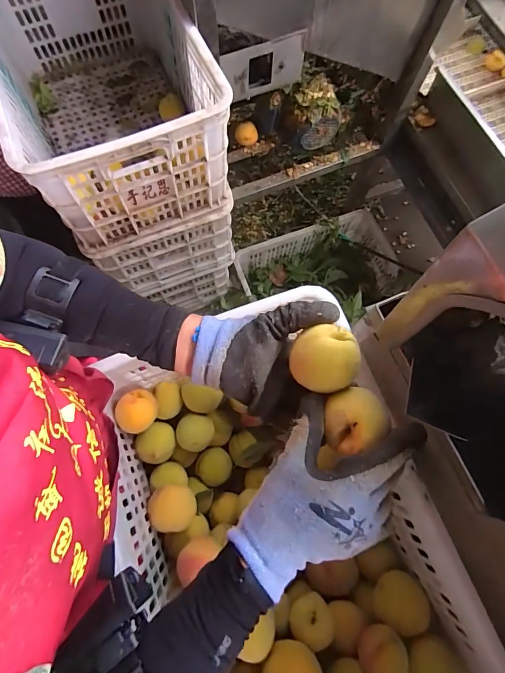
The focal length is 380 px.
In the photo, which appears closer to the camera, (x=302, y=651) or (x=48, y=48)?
(x=302, y=651)

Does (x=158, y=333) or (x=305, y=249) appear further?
(x=305, y=249)

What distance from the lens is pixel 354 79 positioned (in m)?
1.222

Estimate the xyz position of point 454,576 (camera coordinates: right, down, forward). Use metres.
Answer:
(0.221, 0.261, 0.448)

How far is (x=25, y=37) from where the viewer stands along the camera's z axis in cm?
76.8

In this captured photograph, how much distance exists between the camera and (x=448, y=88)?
1.022 meters

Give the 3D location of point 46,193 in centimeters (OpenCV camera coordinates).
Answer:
(-33.3, -23.4, 59.1)

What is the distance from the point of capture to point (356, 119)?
1236 millimetres

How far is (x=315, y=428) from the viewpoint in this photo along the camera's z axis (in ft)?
1.074

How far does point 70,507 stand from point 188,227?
66.5 centimetres

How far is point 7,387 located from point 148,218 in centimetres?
60.8

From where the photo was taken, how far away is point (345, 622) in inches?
21.07

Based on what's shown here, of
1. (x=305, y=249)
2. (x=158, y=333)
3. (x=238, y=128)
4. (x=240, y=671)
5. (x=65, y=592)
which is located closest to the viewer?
(x=65, y=592)

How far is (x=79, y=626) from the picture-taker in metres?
0.305

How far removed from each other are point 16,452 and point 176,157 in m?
0.555

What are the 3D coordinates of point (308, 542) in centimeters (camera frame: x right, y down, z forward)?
(4.1, 15.1, 29.7)

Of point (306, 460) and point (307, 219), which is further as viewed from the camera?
point (307, 219)

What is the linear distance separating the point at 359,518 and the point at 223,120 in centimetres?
59.5

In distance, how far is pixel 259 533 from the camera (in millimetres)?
305

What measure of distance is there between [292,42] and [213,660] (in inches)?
37.77

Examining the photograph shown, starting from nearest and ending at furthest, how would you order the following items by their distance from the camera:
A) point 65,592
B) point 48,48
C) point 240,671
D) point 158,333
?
1. point 65,592
2. point 158,333
3. point 240,671
4. point 48,48

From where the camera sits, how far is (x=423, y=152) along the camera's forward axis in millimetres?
1208

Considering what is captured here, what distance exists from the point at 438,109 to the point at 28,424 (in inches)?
51.59
